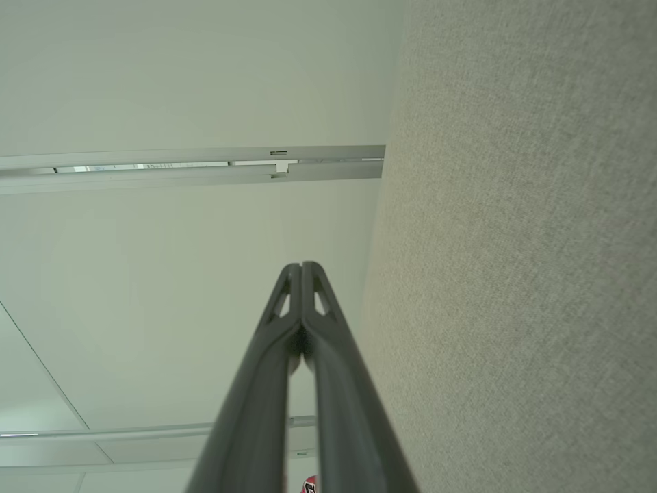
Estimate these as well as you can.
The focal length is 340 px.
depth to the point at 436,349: 273mm.
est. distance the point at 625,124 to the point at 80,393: 1272mm.
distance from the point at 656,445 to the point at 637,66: 133mm.
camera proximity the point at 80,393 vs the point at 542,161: The point at 542,161.
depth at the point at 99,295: 739mm.
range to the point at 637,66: 123mm.
